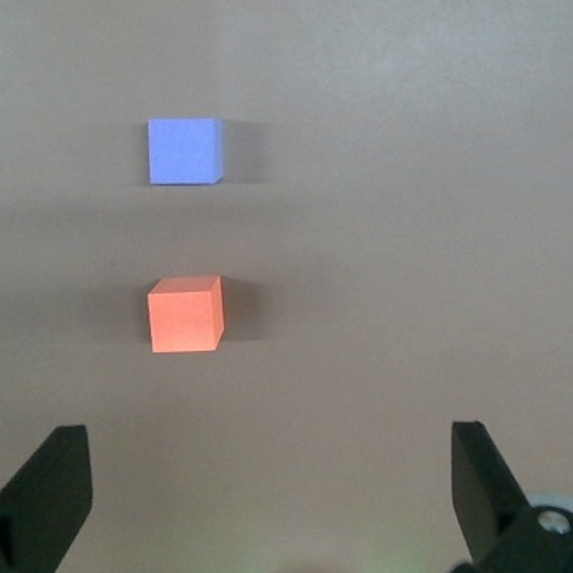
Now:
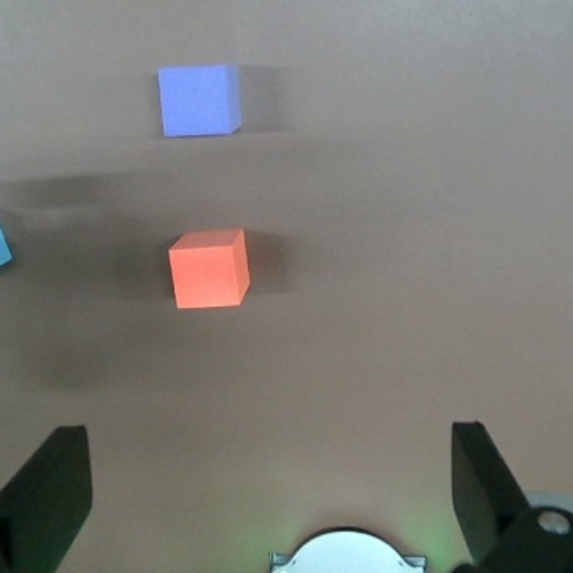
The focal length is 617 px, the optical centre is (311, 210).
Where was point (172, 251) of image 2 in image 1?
[150, 295]
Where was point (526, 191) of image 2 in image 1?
[489, 246]
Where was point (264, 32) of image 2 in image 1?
[249, 90]
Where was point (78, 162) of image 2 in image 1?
[61, 206]
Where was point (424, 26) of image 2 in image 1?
[398, 91]
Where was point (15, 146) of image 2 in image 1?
out of view
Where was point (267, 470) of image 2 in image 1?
[233, 520]
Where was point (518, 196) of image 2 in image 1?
[482, 250]
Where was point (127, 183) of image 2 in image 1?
[109, 227]
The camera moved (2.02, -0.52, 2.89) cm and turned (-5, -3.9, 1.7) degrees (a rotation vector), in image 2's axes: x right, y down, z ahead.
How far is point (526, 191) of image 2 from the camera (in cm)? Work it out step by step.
Match in image 1: (489, 246)
Lens distortion: small
Corrected for the turn = (489, 246) rotated by (5, 3.9, -1.7) degrees = (536, 186)
Disparity in x = 536 - 526 = 10 px
Pixels from centre = 536 - 311 = 225 px
Depth = (focal length * move right - pixels from centre * move ahead) / disparity = (617 * 2.02 - 225 * 2.89) / 10 = (1246.34 - 650.25) / 10 = 596.09 / 10 = 59.6 cm
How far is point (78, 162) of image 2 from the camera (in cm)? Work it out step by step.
Match in image 1: (61, 206)
Lens distortion: small
Corrected for the turn = (61, 206) rotated by (5, 3.9, -1.7) degrees = (107, 159)
Disparity in x = 107 - 78 = 29 px
Pixels from centre = 107 - 311 = -204 px
Depth = (focal length * move right - pixels from centre * move ahead) / disparity = (617 * 2.02 - (-204) * 2.89) / 29 = (1246.34 - (-589.56)) / 29 = 1835.9 / 29 = 63.3 cm
